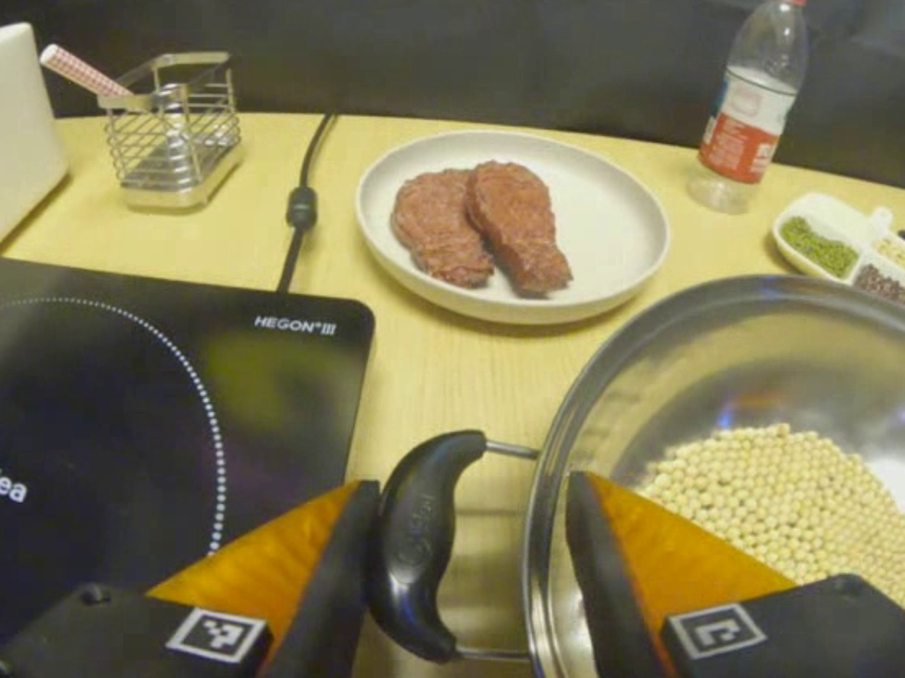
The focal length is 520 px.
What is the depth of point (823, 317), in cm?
21.9
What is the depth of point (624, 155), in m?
0.499
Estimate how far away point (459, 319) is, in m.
0.305
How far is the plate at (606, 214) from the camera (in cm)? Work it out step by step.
True span ≈ 21.5 cm
Opposite edges: (359, 218), (668, 236)
Apparent span = √((668 - 359)² + (236 - 218)²) = 310 px
Depth = focal length × true span / apparent span = 520 × 21.5 / 310 = 36.1 cm
